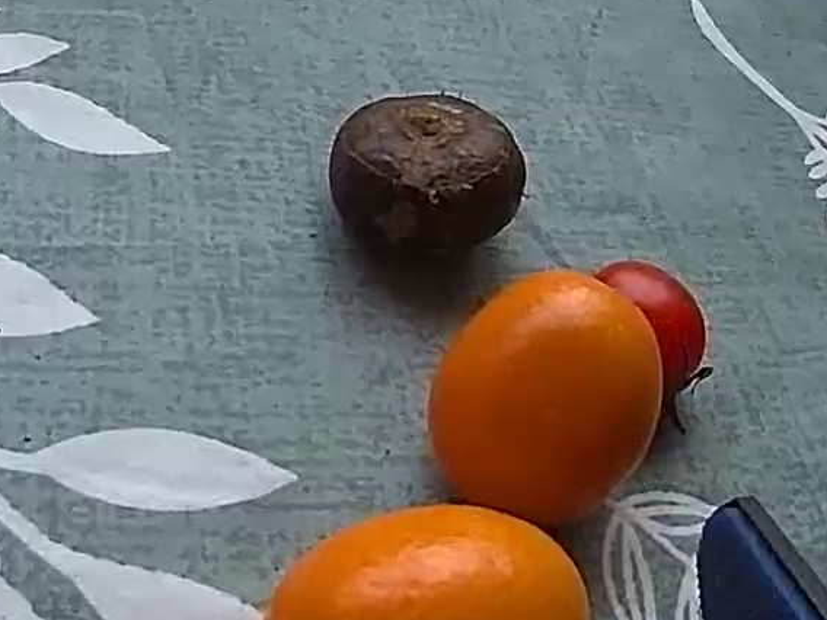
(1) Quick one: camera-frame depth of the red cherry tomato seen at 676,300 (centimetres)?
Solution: around 16.3 cm
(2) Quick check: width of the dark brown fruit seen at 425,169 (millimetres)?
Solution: around 39 mm
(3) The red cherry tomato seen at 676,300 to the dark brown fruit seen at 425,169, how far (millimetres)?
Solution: around 55 mm
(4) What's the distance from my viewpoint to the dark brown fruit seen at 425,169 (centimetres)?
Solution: around 17.1 cm
